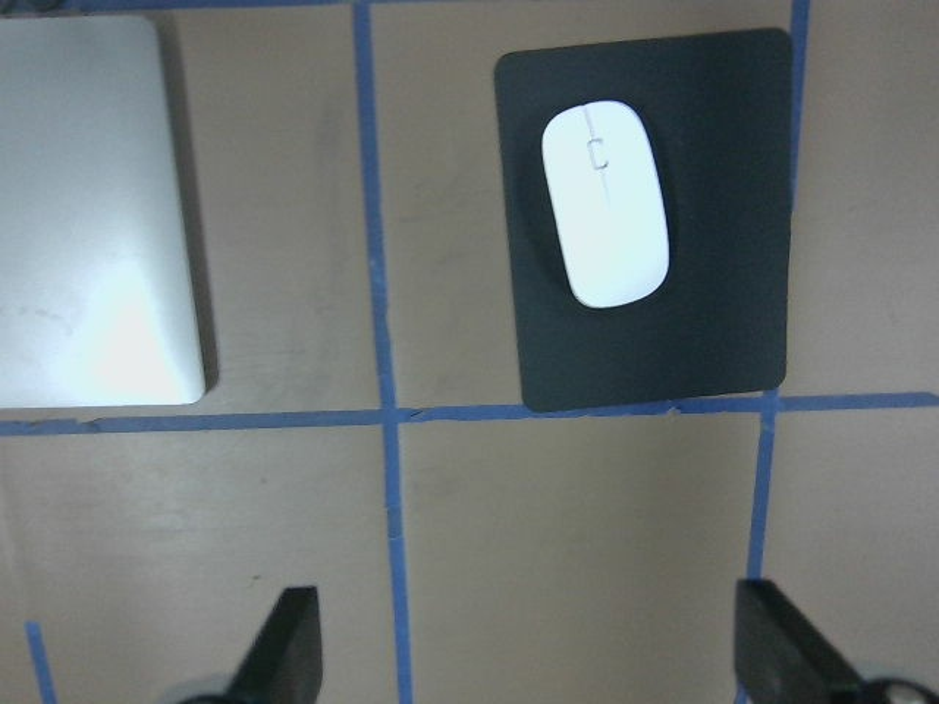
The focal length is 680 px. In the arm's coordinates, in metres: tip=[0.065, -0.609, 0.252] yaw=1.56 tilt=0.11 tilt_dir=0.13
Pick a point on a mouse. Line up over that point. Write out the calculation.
Mouse: pixel (605, 189)
Going straight down, the gripper lands at: (487, 364)
Gap right in the image: about 0.063 m
Gap up in the image: about 0.102 m
Image right, in the arm's axes = (cos(yaw), sin(yaw)) = (cos(1.56), sin(1.56)) = (0.011, 1.000)
Image up, in the arm's axes = (-sin(yaw), cos(yaw)) = (-1.000, 0.011)
Move = gap right * image right + gap up * image up = 0.063 * (0.011, 1.000) + 0.102 * (-1.000, 0.011) = (-0.101, 0.064) m
New position = tip + move = (0.065, -0.609) + (-0.101, 0.064) = (-0.036, -0.545) m
Distance to move = sqrt((-0.101)^2 + 0.064^2) = 0.120 m
Lined up before moving (within 0.02 m)? 0.120 >= 0.02, so no
